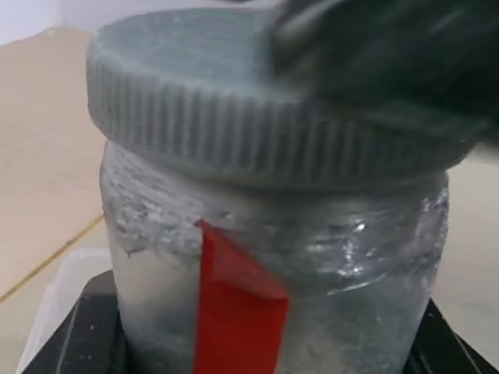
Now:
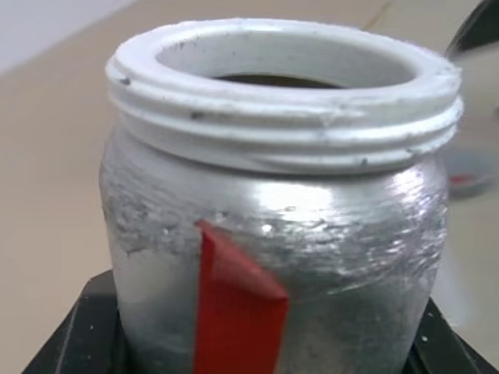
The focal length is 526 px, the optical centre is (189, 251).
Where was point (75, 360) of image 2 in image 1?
on the gripper
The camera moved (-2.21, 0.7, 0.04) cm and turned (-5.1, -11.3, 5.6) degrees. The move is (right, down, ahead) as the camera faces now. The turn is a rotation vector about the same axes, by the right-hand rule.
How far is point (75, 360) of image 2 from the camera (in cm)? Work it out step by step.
Same point in image 1: it moves with the camera, so can't triangulate
Depth ≈ 6.6 cm
